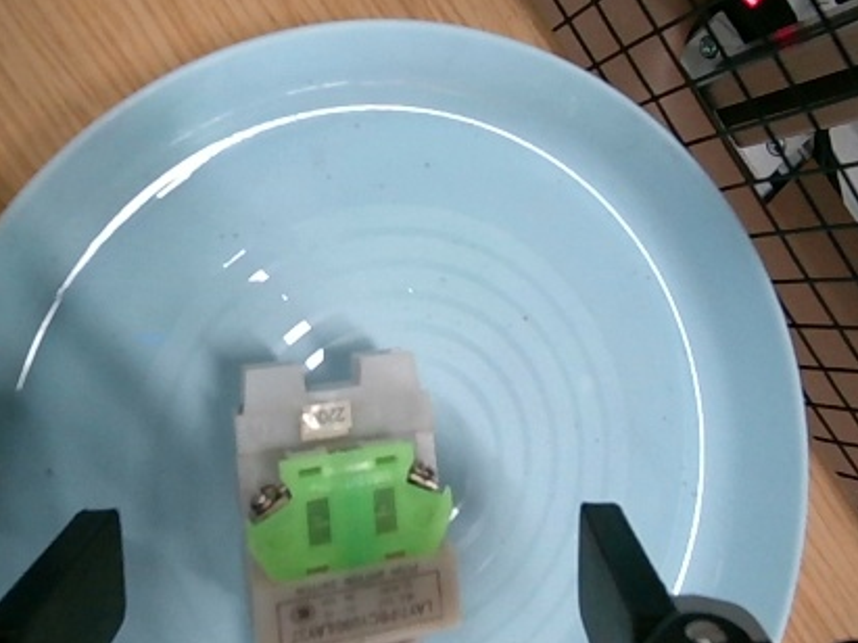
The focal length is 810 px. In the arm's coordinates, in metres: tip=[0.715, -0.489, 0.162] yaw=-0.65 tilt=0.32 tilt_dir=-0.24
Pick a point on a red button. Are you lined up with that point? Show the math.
Red button: at (341, 535)
Spot straight below the gripper: (354, 527)
Error right in the image ≈ -0.008 m
Error up in the image ≈ 0.007 m
Image right, in the arm's axes = (cos(yaw), sin(yaw)) = (cos(-0.65), sin(-0.65)) = (0.796, -0.605)
Image up, in the arm's axes = (-sin(yaw), cos(yaw)) = (0.605, 0.796)
Move = error right × image right + error up × image up = -0.008 × (0.796, -0.605) + 0.007 × (0.605, 0.796) = (-0.002, 0.010) m
Target = tip + move = (0.715, -0.489) + (-0.002, 0.010) = (0.713, -0.479) m
Distance to move = √((-0.002)² + 0.010²) = 0.010 m
Lined up (within 0.02 m)? 0.010 < 0.02, so yes
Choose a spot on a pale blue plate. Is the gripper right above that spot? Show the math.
Pale blue plate: at (629, 337)
Spot straight below the gripper: (354, 527)
Error right in the image ≈ 0.070 m
Error up in the image ≈ 0.034 m
Image right, in the arm's axes = (cos(yaw), sin(yaw)) = (cos(-0.65), sin(-0.65)) = (0.796, -0.605)
Image up, in the arm's axes = (-sin(yaw), cos(yaw)) = (0.605, 0.796)
Move = error right × image right + error up × image up = 0.070 × (0.796, -0.605) + 0.034 × (0.605, 0.796) = (0.076, -0.015) m
Target = tip + move = (0.715, -0.489) + (0.076, -0.015) = (0.791, -0.504) m
Distance to move = √(0.076² + (-0.015)²) = 0.077 m
Lined up (within 0.02 m)? 0.077 ≥ 0.02, so no
